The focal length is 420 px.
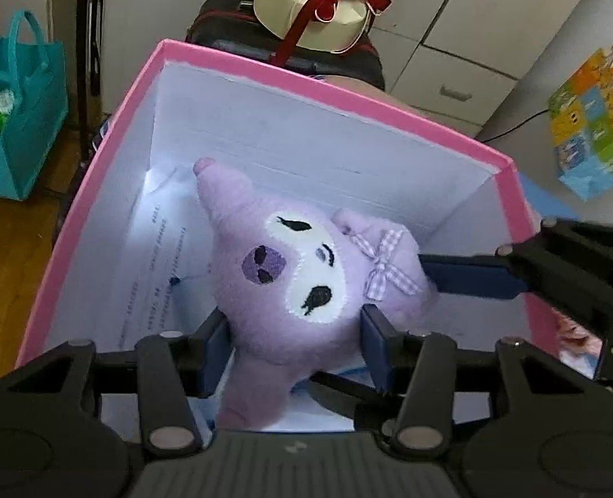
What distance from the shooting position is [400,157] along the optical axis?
0.744 feet

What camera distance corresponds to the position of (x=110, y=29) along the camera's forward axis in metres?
0.732

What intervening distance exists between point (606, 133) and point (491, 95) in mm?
463

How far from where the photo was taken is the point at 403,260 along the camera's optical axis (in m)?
0.176

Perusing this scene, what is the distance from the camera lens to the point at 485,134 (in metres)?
1.175

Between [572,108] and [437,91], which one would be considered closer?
[572,108]

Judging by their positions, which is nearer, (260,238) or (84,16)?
(260,238)

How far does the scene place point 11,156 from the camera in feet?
1.955

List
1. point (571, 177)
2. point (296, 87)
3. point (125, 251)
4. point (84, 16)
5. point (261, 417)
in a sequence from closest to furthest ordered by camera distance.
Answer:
1. point (261, 417)
2. point (296, 87)
3. point (125, 251)
4. point (84, 16)
5. point (571, 177)

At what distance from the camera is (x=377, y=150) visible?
8.81 inches

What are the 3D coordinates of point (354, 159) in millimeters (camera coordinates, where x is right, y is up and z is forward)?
(27, 49, 231)

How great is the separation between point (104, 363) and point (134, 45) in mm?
885

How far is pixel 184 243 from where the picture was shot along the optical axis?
243mm

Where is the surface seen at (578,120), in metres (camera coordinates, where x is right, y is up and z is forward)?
(0.549, 0.245, 0.695)

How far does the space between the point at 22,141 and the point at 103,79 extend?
30.2cm

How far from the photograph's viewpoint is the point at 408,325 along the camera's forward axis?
6.91 inches

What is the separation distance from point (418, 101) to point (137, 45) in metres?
0.702

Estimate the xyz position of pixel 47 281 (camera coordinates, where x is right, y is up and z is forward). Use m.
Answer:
(-0.076, -0.011, 0.109)

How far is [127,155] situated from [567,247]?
0.193 metres

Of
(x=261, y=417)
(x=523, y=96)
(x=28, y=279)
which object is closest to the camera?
(x=261, y=417)

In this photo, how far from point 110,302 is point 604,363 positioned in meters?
0.220

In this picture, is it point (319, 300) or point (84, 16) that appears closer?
point (319, 300)

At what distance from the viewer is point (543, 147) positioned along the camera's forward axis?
924 mm
